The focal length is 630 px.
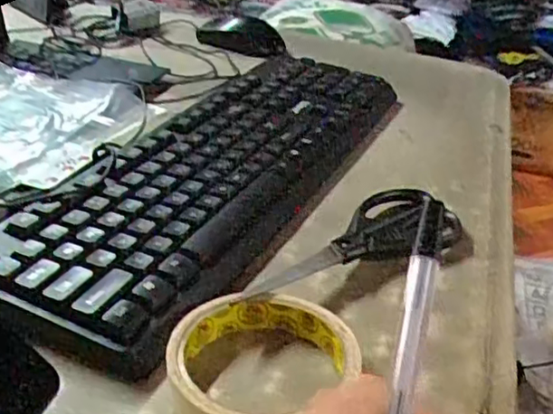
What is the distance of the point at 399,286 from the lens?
0.38 meters

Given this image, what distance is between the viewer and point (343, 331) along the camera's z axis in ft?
1.02

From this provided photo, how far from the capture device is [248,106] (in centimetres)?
54.6

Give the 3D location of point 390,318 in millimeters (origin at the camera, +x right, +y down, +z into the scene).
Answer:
(63, 62, 351)

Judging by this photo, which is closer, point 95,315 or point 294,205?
point 95,315

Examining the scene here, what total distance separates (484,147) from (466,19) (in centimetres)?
199.8

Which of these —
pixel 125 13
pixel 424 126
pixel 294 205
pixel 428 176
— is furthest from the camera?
pixel 125 13

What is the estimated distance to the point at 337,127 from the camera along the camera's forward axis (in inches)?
21.26

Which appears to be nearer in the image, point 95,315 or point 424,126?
point 95,315

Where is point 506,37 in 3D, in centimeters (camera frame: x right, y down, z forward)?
(88.7, -65.5, 245.3)

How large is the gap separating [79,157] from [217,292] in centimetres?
21.0

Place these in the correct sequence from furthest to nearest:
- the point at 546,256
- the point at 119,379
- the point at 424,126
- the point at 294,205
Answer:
the point at 546,256, the point at 424,126, the point at 294,205, the point at 119,379

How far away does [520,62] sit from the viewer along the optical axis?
2163 millimetres

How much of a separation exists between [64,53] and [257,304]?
1.555 ft

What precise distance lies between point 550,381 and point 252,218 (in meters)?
1.09

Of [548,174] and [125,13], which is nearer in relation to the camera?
[125,13]

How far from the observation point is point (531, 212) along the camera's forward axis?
2.14 metres

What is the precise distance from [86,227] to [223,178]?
0.11m

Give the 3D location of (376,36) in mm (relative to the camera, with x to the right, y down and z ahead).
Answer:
(194, -330, 1220)

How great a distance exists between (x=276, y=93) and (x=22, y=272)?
0.32 meters

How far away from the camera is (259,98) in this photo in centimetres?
56.1

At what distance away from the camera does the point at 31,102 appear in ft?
1.65

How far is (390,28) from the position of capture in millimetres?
1270
